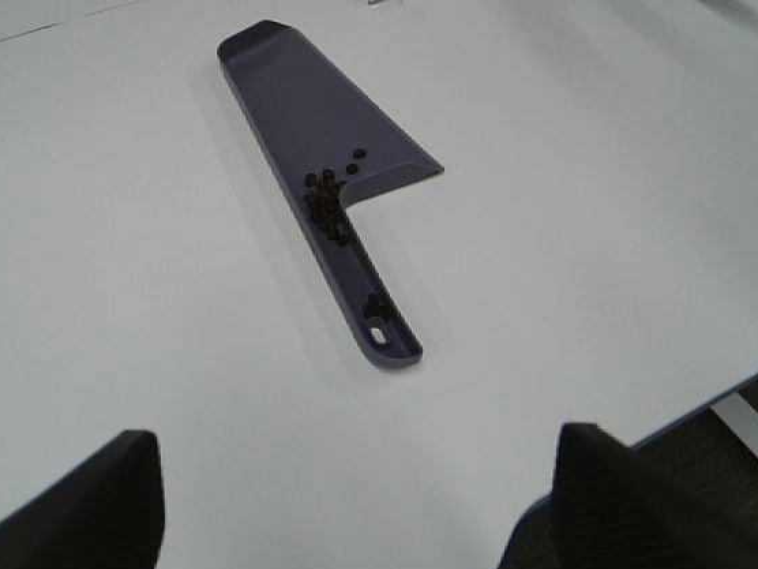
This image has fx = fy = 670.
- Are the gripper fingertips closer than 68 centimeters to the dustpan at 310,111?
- yes
